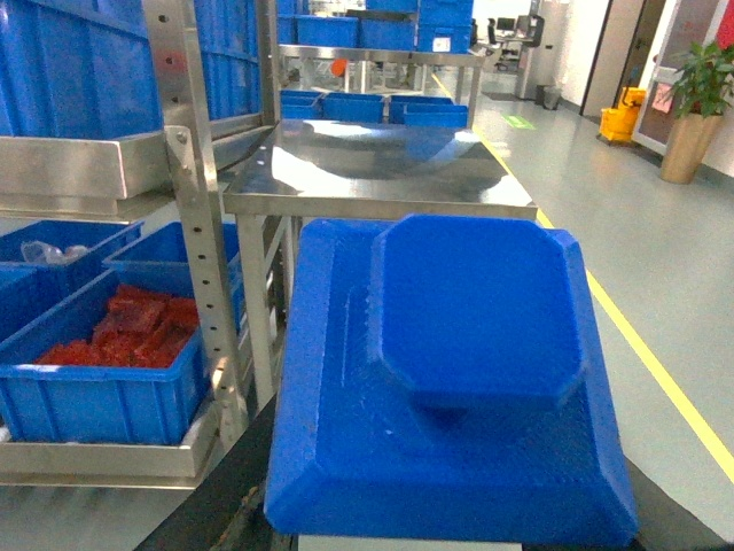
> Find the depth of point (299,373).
2.5 inches or so.
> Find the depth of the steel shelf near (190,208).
28.6 inches or so.
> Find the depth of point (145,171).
24.4 inches or so.
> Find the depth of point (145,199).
26.1 inches or so.
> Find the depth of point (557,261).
2.6 inches or so.
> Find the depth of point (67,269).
48.5 inches or so.
